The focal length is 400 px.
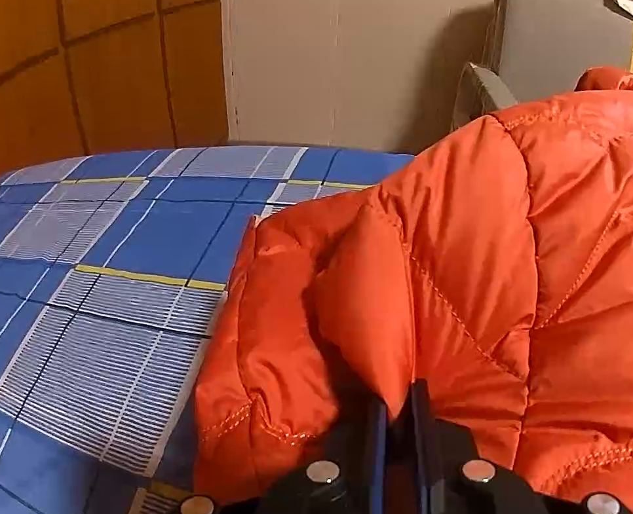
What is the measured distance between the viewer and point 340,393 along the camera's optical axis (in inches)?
4.76

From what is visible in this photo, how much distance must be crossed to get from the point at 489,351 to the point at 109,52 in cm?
104.6

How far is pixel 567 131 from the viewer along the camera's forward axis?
150mm

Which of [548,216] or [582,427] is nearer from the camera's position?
[582,427]

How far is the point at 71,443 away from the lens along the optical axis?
20.2cm

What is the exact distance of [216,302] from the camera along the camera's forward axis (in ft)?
0.94

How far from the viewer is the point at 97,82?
2.652 ft

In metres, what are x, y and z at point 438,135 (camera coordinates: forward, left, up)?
(1.366, -0.420, 0.441)

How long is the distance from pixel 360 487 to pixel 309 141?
1532mm

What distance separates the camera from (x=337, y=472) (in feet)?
0.24

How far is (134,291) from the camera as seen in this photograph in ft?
0.99

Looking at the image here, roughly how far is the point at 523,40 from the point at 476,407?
3.380ft

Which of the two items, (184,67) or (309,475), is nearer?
(309,475)

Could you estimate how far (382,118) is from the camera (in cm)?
138.8

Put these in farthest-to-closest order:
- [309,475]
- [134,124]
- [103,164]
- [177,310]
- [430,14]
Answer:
1. [430,14]
2. [134,124]
3. [103,164]
4. [177,310]
5. [309,475]

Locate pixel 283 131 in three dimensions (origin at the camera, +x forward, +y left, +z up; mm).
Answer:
(1522, 139, 481)

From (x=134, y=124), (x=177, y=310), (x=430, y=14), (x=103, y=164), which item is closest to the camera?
(x=177, y=310)

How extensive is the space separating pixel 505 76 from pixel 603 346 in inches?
38.45

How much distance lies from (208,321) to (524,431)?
0.718ft

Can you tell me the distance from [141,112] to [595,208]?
1.12m

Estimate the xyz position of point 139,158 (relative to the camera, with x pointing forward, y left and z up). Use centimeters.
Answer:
(49.4, 23.7, 13.2)

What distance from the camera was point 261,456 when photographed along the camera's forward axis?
0.11 metres

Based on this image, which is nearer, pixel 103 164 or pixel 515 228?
pixel 515 228
